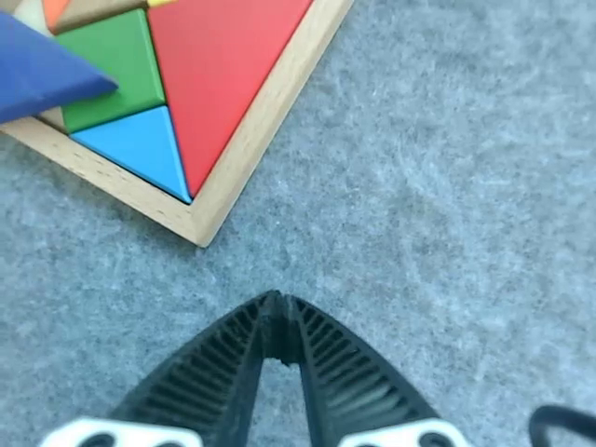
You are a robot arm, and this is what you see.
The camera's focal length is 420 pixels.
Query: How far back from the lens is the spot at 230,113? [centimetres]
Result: 13.7 centimetres.
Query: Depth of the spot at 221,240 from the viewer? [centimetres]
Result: 14.0 centimetres.
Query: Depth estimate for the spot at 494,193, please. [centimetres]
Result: 13.7 centimetres.
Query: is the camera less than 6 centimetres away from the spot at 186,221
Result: No.
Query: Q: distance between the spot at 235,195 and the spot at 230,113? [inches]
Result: 1.0 inches.
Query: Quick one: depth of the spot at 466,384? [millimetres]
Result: 129 millimetres.
